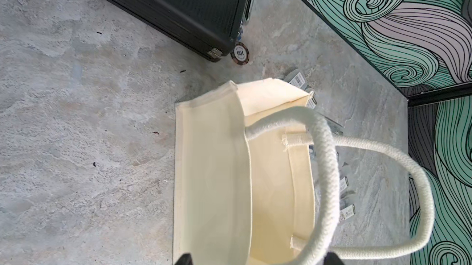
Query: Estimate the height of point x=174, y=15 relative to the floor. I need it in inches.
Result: It's 2.0 inches up.
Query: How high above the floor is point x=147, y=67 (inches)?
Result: It's 0.0 inches up.
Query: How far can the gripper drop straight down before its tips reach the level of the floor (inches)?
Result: The drop is 10.3 inches.
